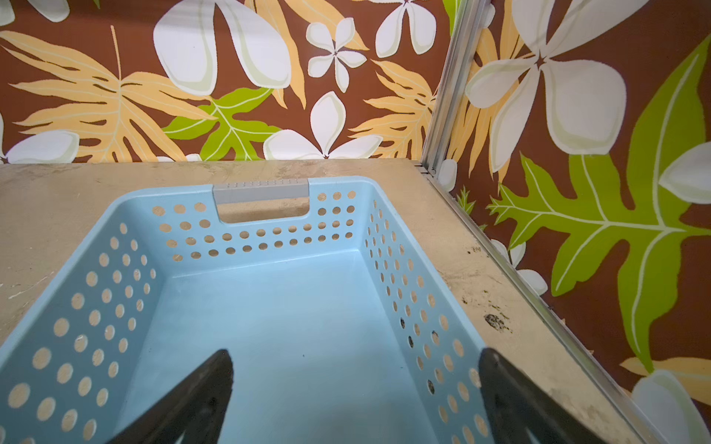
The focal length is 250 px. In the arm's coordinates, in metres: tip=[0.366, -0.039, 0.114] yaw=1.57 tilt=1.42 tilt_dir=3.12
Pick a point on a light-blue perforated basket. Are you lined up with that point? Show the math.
Light-blue perforated basket: at (269, 238)
Spot straight below the gripper: below the picture
Error right in the picture ≈ -0.082 m
Error up in the picture ≈ 0.149 m
Picture right, in the arm's axes = (cos(yaw), sin(yaw)) = (cos(1.57), sin(1.57)) = (0.001, 1.000)
Picture up, in the arm's axes = (-sin(yaw), cos(yaw)) = (-1.000, 0.001)
Move = error right × picture right + error up × picture up = -0.082 × (0.001, 1.000) + 0.149 × (-1.000, 0.001) = (-0.149, -0.082) m
Target = tip + move = (0.366, -0.039) + (-0.149, -0.082) = (0.217, -0.121) m
Distance to move = √((-0.149)² + (-0.082)²) = 0.170 m
Lined up (within 0.02 m)? 0.170 ≥ 0.02, so no
